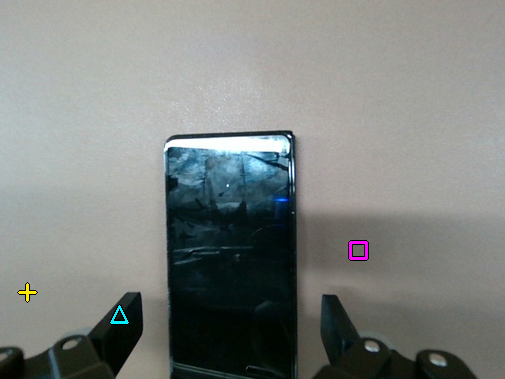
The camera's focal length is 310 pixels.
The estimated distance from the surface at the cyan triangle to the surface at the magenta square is 12.4 cm.
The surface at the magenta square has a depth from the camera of 17.1 cm.
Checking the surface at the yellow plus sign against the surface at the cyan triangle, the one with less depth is the surface at the cyan triangle.
